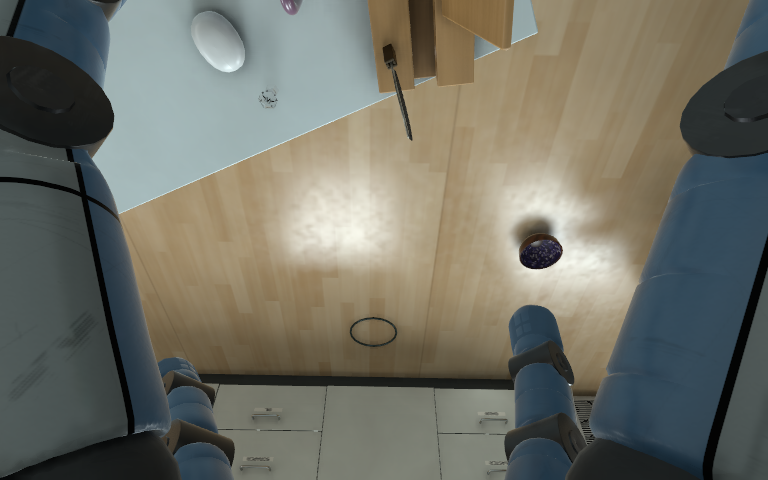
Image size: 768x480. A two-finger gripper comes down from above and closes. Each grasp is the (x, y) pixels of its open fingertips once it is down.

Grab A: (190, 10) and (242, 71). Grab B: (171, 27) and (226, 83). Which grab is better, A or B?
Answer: A

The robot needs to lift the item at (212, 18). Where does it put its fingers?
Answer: [[196, 51], [247, 26]]

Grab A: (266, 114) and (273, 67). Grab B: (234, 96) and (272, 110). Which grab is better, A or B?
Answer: A

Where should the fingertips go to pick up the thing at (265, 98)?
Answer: [[254, 83], [288, 100]]

